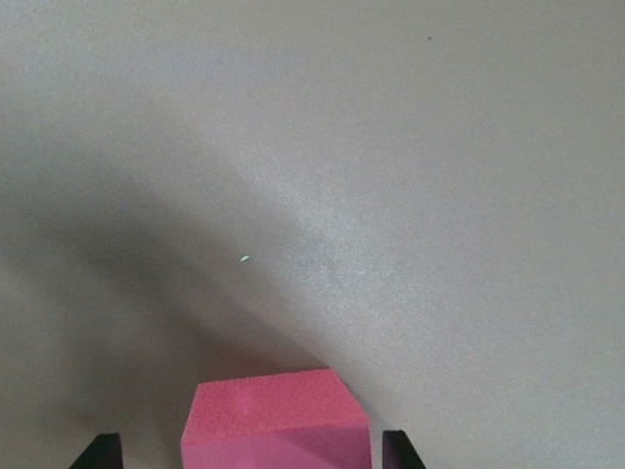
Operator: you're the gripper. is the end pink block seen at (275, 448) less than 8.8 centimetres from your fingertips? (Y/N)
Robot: Y
